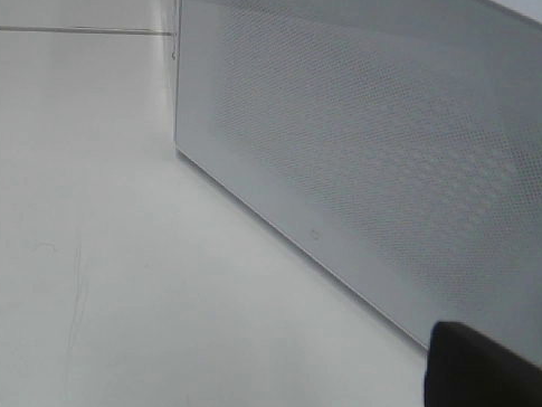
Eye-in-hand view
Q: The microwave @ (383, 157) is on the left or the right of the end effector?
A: right
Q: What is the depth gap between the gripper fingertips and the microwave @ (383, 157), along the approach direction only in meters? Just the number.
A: 0.239
